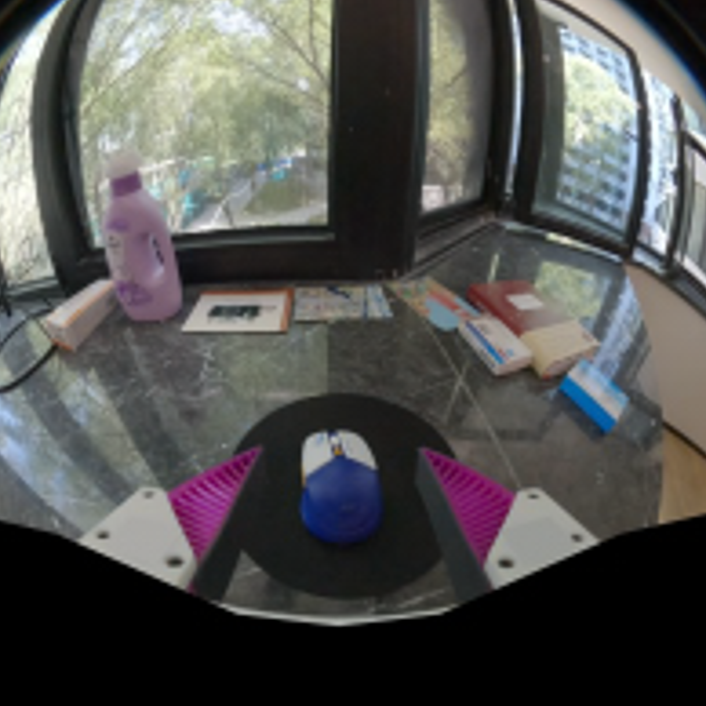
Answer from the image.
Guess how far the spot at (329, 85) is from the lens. around 0.358 metres
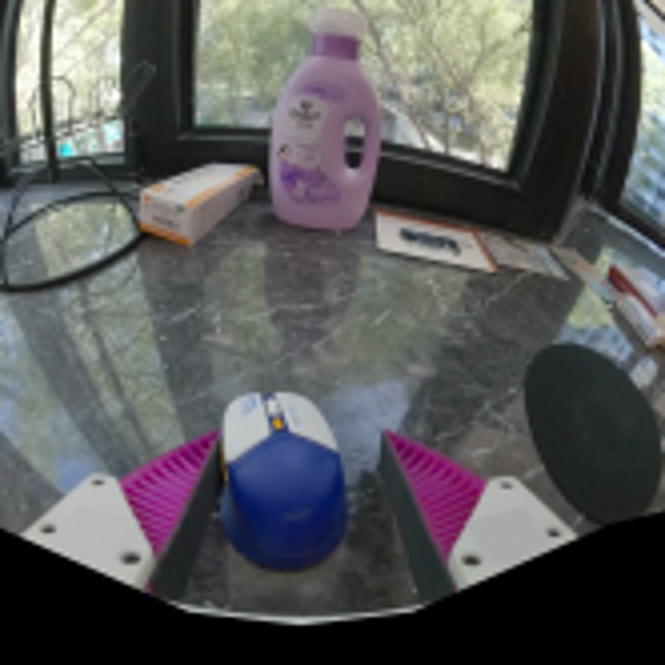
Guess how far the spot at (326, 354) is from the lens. around 0.271 metres
